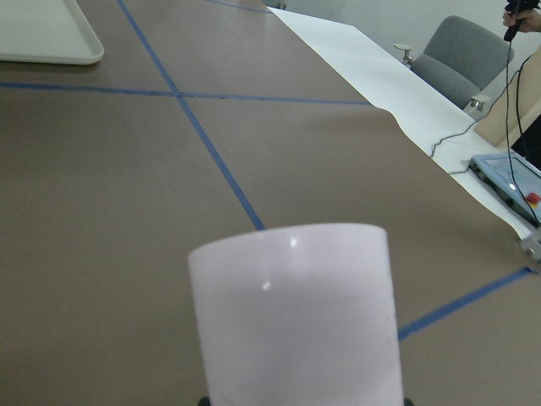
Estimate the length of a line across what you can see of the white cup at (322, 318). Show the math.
Real size ~ 6.4 cm
Endpoints: (198, 330), (395, 311)
Size in pixels = sqrt((395 - 198)**2 + (330 - 311)**2) = 198 px
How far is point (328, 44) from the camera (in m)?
1.302
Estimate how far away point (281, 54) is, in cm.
77.9
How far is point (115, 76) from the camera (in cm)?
50.5
